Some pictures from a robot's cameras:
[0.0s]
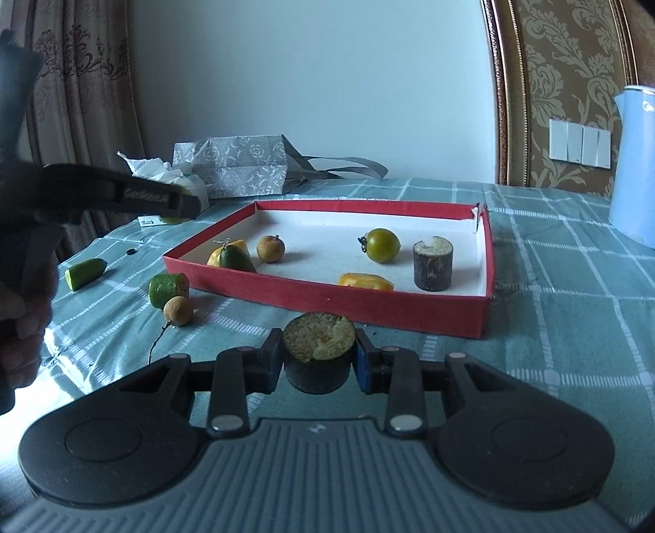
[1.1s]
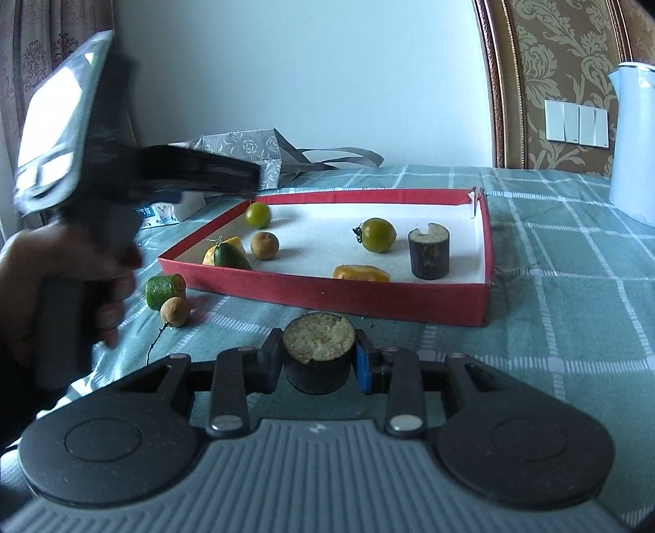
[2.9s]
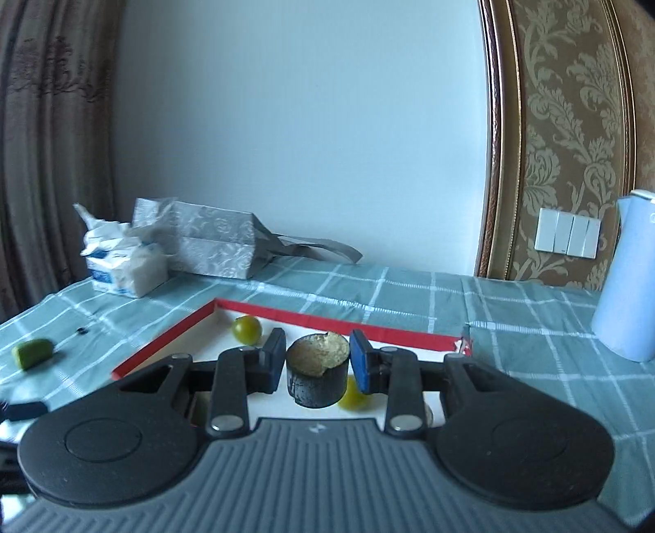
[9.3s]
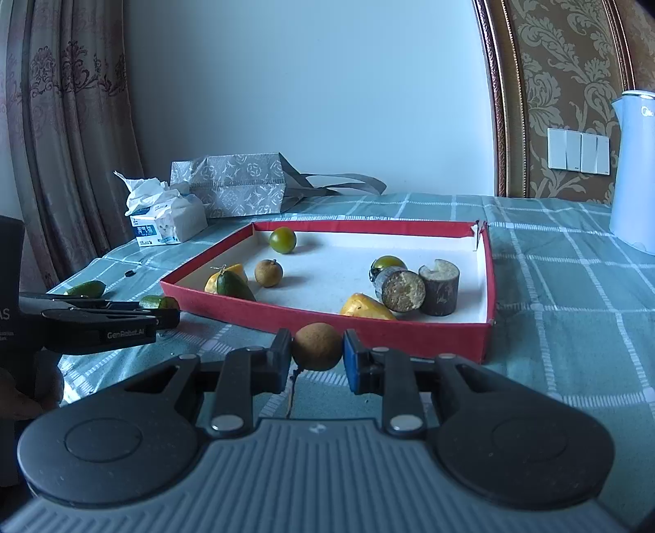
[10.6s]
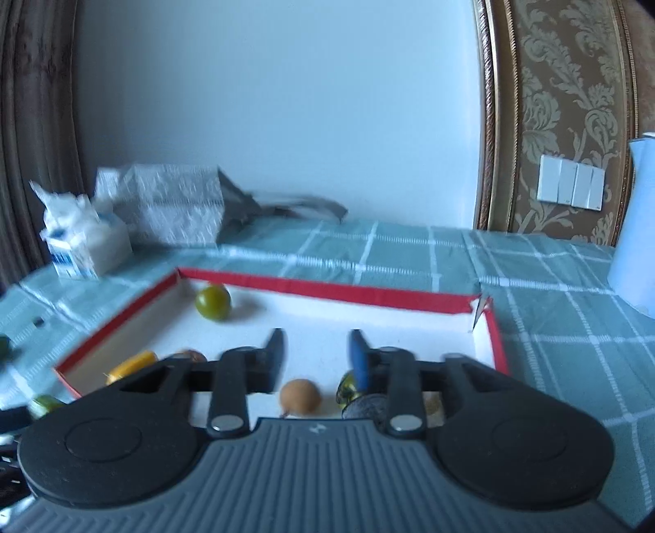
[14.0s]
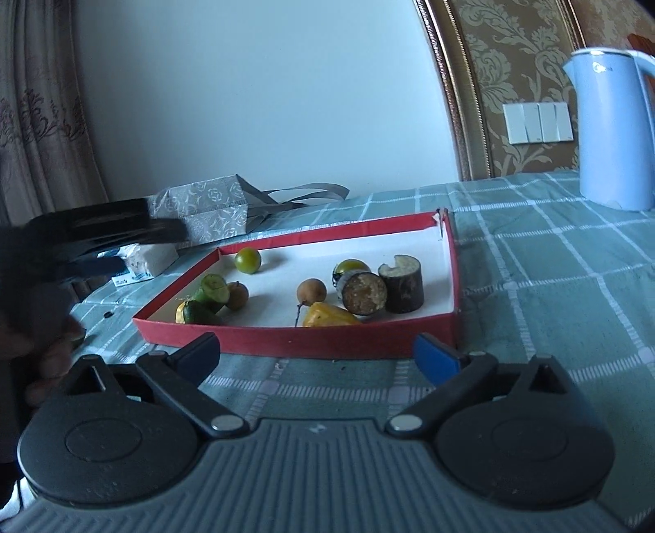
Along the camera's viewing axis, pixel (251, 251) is 15.3 inches out.
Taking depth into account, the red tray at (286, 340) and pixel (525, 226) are 12.0 inches apart.
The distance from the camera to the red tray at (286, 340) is 8.3 inches.
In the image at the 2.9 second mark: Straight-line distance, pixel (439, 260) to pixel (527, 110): 16.2 inches.
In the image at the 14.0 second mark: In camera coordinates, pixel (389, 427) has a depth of 2.2 inches.
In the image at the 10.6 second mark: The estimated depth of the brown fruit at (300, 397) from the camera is 6.9 inches.
